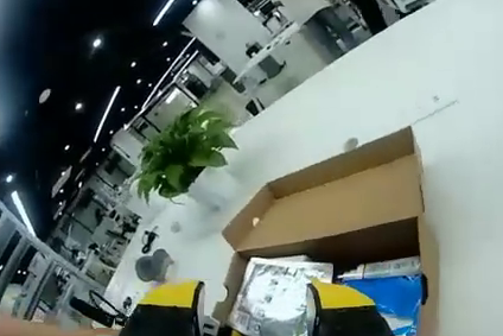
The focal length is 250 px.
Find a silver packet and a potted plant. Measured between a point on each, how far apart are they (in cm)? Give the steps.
Silver packet: pixel (274, 299), depth ≈ 29.6 cm
Potted plant: pixel (188, 149), depth ≈ 69.5 cm
Offset across the image ≈ 31.0 cm
Depth offset = 69.5 - 29.6 = 39.9 cm
Distance = sqrt(offset across the image^2 + depth offset^2) = sqrt(31.0^2 + 39.9^2) = 50.5 cm
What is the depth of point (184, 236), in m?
0.868
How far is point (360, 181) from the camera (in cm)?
34.7
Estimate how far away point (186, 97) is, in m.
5.516
